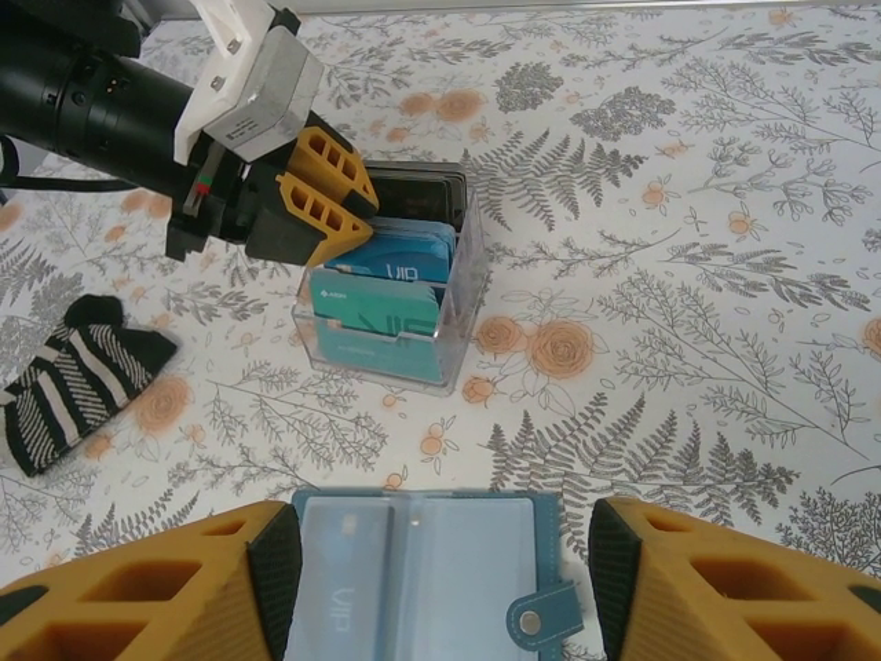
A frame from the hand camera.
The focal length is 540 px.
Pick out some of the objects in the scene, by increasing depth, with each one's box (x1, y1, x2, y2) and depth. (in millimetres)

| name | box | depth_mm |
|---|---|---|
| blue card | [285, 499, 394, 661] | 289 |
| blue card holder | [285, 489, 582, 661] | 290 |
| clear plastic box | [292, 190, 489, 397] | 327 |
| teal card | [310, 269, 443, 383] | 335 |

